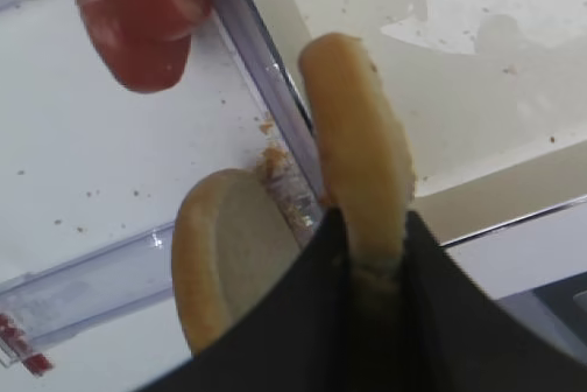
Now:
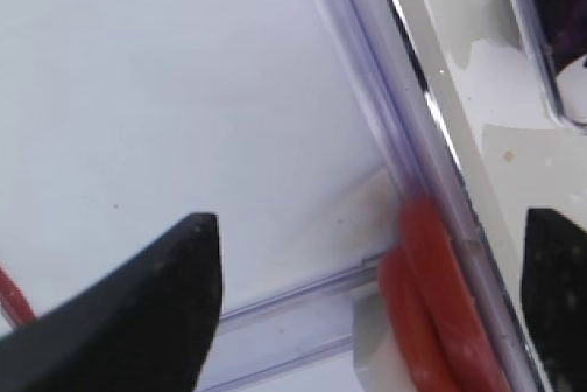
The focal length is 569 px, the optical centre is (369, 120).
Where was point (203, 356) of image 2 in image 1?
on the gripper
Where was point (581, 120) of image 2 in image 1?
out of view
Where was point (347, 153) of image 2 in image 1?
out of view
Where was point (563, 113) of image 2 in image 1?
out of view
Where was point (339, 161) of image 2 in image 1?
out of view
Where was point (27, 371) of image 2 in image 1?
on the gripper
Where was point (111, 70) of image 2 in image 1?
out of view
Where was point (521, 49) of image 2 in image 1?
out of view
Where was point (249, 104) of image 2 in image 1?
out of view
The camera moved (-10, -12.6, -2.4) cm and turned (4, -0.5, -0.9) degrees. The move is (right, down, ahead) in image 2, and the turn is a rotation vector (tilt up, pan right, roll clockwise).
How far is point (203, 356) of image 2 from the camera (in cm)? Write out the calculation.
Match in image 1: it moves with the camera, so can't triangulate
Estimated depth ≈ 11.0 cm
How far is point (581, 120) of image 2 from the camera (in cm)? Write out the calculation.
Match in image 1: out of view, so can't triangulate
Estimated depth ≈ 19.8 cm
